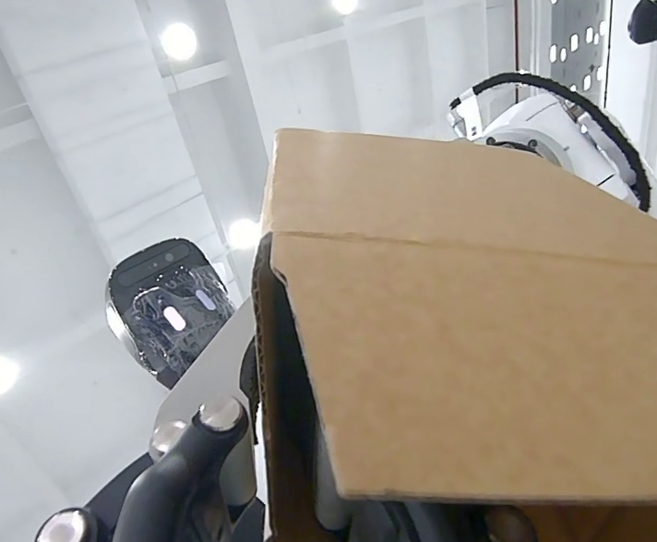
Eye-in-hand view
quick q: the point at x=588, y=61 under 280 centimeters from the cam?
No.

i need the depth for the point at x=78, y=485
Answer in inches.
Around 130.9 inches.

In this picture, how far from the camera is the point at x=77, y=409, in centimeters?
325.7 centimeters from the camera.

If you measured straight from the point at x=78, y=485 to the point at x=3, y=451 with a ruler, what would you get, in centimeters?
Estimated: 67.1 centimeters.

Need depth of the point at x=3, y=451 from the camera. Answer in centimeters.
Maybe 292.4 centimeters.

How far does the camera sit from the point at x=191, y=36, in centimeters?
The point at x=191, y=36 sits about 377.0 centimeters away.

